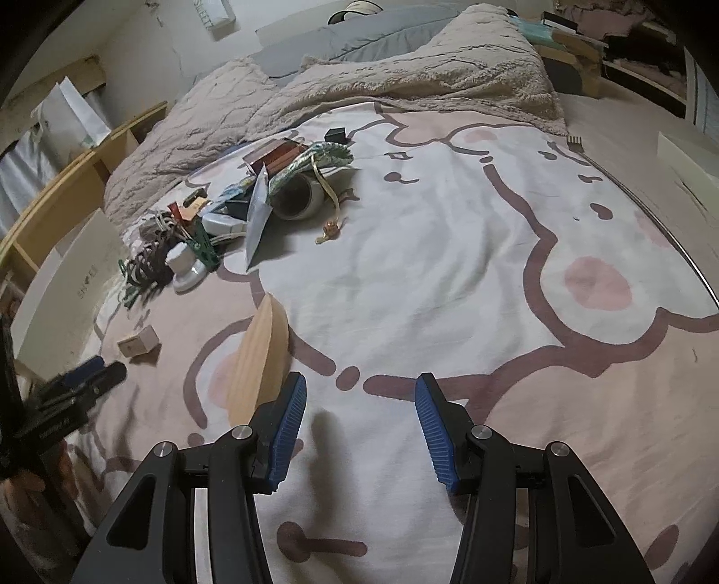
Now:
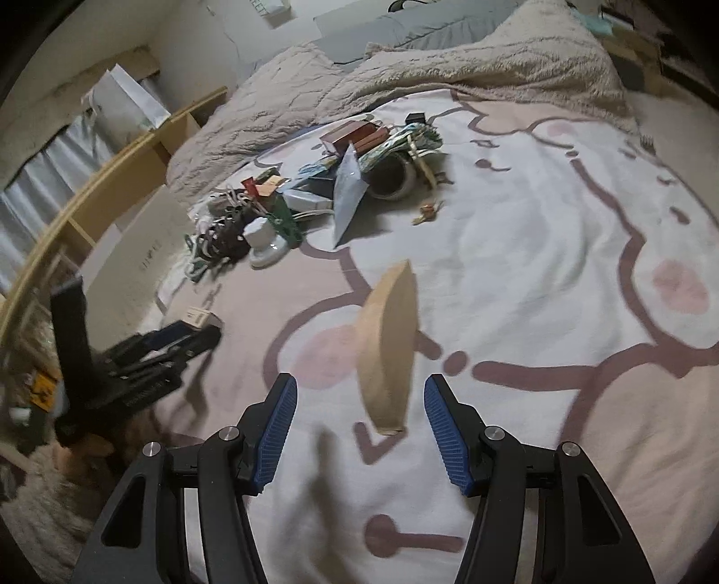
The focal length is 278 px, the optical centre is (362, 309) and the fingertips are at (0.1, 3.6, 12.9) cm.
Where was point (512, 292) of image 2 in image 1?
[407, 304]
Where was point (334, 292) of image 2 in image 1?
[243, 314]
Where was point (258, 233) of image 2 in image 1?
[178, 259]
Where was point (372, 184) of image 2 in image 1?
[279, 206]
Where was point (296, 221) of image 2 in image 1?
[213, 245]
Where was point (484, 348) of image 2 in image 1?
[376, 362]
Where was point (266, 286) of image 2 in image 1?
[187, 310]
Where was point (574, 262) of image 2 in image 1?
[472, 269]
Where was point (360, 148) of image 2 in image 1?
[273, 169]
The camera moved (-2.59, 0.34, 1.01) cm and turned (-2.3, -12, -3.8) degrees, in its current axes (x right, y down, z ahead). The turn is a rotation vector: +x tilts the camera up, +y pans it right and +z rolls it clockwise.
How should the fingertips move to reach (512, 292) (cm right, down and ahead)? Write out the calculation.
Same point in image 1: (407, 304)
Lens distortion: too large to triangulate
Depth ≈ 13.6 cm
Right of the camera ≈ 8.3 cm
Down from the camera ≈ -1.0 cm
From the fingertips = (right, down, depth) - fingertips = (8.3, -1.0, 13.6) - (0.1, 3.6, 12.9) = (8.2, -4.6, 0.7) cm
Is that point where the fingertips would close? no
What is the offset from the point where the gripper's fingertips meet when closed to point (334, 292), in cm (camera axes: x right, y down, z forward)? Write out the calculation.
Same point in image 1: (243, 314)
Lens distortion: too large to triangulate
Depth ≈ 19.6 cm
Right of the camera = (x - centre x) · depth / focal length = (334 - 362) · 19.6 / 278 = -2.0 cm
Down from the camera = (y - centre y) · depth / focal length = (292 - 309) · 19.6 / 278 = -1.2 cm
From the fingertips = (right, down, depth) - fingertips = (-2.0, -1.2, 19.6) - (0.1, 3.6, 12.9) = (-2.1, -4.8, 6.7) cm
Is that point where the fingertips would close? no
